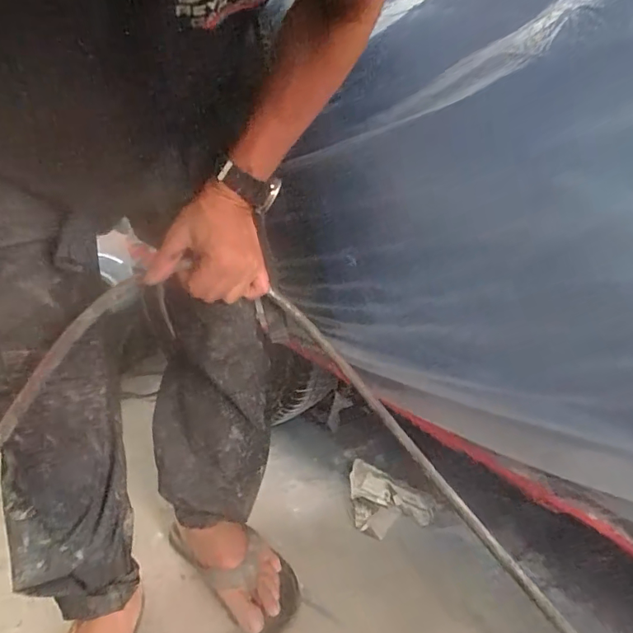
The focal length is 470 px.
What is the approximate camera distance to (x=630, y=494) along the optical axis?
46.6 cm

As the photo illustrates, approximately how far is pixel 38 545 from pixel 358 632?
1.488 ft

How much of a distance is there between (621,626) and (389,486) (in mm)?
401

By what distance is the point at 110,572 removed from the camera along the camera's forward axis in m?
0.583

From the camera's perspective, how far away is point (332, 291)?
0.674 meters

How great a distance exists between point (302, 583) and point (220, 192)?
1.966ft

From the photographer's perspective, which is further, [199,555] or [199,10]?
[199,555]

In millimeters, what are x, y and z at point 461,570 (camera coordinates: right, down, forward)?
(248, 436, 809)

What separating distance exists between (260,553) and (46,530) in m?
0.316

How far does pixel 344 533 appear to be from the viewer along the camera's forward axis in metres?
0.844

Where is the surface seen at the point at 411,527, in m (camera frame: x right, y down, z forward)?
(0.177, 0.392, 0.879)

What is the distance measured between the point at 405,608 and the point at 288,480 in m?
0.293

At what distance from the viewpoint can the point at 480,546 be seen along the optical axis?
0.837 meters

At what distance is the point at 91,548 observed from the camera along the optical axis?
1.865 ft

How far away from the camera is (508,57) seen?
1.300 ft

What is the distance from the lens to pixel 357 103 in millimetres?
545

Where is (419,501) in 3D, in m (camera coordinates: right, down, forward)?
(0.193, 0.345, 0.881)

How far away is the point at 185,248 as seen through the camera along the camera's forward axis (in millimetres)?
464

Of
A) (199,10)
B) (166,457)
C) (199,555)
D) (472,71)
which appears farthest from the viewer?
(199,555)

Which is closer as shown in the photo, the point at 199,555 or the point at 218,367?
the point at 218,367

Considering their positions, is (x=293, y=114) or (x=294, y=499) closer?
(x=293, y=114)

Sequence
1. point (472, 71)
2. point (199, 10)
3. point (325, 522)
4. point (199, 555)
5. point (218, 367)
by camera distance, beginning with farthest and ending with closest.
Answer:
1. point (325, 522)
2. point (199, 555)
3. point (218, 367)
4. point (472, 71)
5. point (199, 10)

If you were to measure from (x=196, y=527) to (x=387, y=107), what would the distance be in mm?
624
